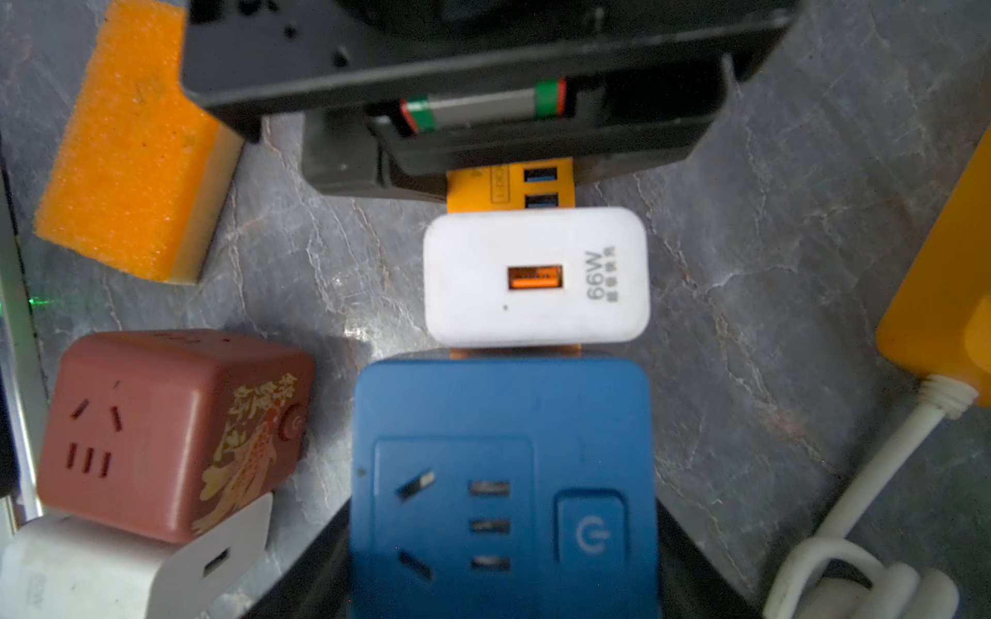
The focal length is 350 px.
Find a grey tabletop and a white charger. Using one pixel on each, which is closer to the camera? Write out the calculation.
Grey tabletop: pixel (750, 269), depth ≈ 14.8 cm
White charger: pixel (537, 276), depth ≈ 7.8 cm
Compare the depths: 7.8 < 14.8
Answer: white charger
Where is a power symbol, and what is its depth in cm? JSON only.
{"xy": [589, 530], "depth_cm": 6.2}
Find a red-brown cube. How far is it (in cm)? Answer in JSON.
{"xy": [172, 435], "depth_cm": 11.0}
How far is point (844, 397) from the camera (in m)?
0.143
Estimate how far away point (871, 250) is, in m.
0.144
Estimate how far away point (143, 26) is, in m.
0.160
